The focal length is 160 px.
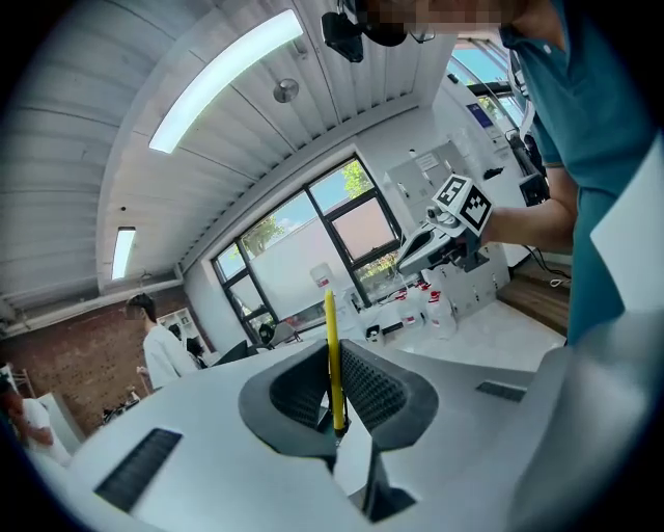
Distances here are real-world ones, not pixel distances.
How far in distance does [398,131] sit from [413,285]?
2.550m

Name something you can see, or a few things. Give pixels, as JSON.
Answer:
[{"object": "yellow stick", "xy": [332, 360]}]

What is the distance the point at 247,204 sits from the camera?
8.165 feet

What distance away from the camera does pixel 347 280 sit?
2808mm

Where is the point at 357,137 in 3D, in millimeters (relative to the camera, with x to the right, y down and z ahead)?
(380, -2019, 2098)

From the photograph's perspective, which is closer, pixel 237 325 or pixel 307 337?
pixel 307 337

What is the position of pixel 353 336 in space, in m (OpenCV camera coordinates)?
(0.288, 1.075, 2.170)

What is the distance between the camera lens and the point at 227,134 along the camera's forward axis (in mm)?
1262

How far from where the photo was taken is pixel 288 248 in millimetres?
2959

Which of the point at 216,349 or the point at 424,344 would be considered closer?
the point at 424,344

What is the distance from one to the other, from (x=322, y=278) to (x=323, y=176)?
185.8 centimetres

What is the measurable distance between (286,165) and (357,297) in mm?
2581

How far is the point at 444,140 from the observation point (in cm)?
183.9

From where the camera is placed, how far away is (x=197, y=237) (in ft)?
9.061

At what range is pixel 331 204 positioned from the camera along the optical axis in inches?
106.66

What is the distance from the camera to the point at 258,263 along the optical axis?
313.9cm

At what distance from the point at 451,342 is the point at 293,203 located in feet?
10.800

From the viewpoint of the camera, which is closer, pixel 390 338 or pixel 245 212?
pixel 390 338
